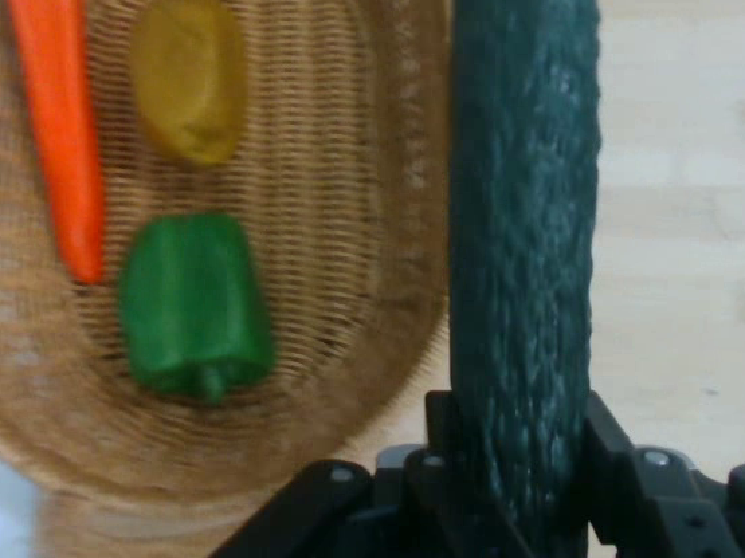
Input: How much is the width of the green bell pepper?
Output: 0.065 m
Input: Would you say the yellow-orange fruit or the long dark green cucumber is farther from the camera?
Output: the yellow-orange fruit
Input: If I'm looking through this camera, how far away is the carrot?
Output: 0.413 m
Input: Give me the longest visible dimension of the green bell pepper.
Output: 0.092 m
